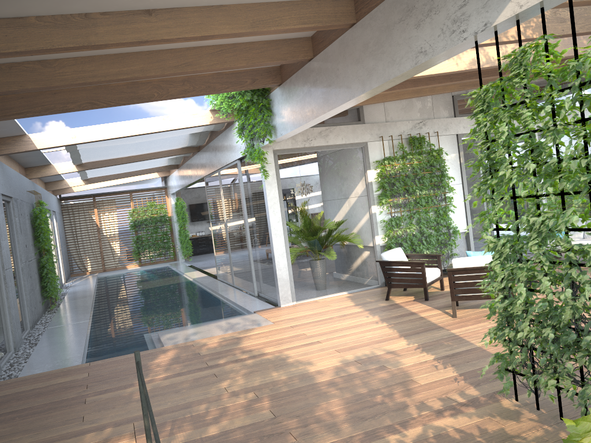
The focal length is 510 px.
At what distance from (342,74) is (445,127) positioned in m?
4.98

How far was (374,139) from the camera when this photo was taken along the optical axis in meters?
9.30

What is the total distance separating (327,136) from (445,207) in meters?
2.67

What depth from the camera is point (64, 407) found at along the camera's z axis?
5.02m

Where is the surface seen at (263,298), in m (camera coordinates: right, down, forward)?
(-0.62, 1.48, 9.83)

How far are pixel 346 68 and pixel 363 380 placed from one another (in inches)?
124

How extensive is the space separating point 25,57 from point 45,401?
11.4ft

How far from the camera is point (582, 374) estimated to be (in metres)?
3.23

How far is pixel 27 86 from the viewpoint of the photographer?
5094 mm

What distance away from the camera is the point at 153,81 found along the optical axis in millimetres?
6660

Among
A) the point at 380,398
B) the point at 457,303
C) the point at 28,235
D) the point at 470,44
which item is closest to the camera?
the point at 470,44

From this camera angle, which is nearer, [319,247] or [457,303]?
[457,303]

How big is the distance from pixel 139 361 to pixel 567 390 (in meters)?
2.73

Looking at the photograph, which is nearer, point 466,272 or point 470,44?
point 470,44

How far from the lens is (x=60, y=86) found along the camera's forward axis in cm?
524

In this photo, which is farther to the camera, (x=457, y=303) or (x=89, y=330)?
(x=89, y=330)

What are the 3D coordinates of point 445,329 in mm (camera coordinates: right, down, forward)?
(1772, 1280, 6055)

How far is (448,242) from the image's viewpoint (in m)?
9.65

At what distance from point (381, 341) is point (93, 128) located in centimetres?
615

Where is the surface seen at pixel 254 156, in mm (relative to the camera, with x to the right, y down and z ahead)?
(-660, -1063, 8304)

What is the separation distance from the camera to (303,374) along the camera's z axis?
5117mm

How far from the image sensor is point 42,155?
10.9 meters

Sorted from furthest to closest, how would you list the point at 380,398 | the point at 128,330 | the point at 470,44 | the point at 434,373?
the point at 128,330 > the point at 434,373 > the point at 380,398 > the point at 470,44
